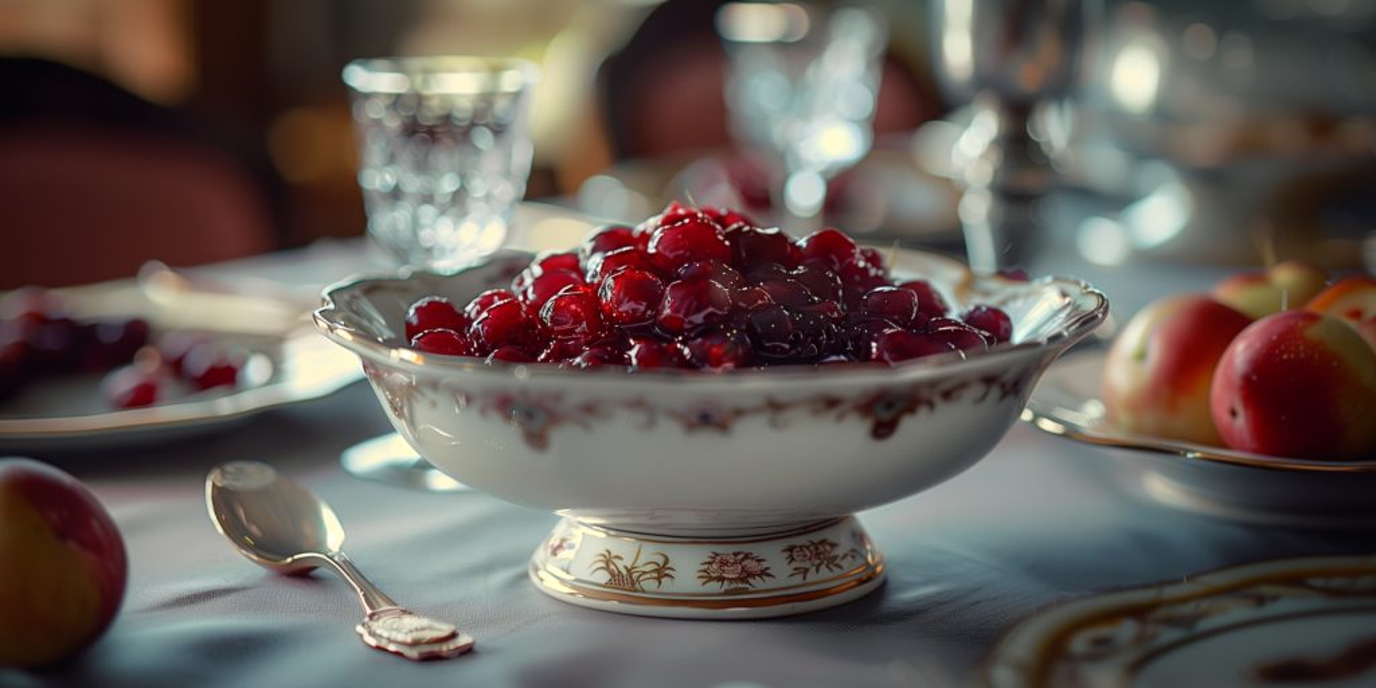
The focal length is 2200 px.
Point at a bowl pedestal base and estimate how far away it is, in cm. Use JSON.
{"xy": [708, 571], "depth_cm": 55.7}
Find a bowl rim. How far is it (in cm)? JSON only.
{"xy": [691, 375], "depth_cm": 51.4}
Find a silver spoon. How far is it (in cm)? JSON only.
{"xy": [309, 547], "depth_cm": 59.0}
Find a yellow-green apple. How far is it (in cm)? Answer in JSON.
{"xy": [1168, 367], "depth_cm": 65.1}
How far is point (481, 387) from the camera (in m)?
0.528
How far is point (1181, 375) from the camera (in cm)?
64.9
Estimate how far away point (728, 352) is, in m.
0.534
